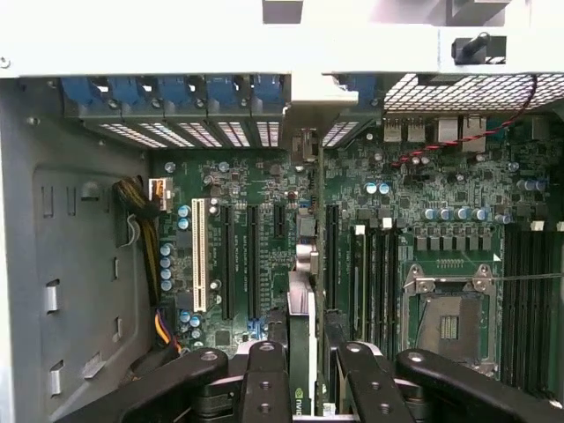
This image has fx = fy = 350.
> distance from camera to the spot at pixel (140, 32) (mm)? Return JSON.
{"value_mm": 117}
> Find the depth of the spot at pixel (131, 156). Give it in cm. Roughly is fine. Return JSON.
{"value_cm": 24}
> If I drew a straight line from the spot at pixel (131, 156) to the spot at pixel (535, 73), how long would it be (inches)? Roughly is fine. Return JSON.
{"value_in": 9}
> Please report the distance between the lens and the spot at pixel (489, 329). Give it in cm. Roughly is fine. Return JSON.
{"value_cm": 28}
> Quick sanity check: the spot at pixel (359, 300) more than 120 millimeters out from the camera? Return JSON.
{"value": true}
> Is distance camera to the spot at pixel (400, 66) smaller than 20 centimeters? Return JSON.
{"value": true}
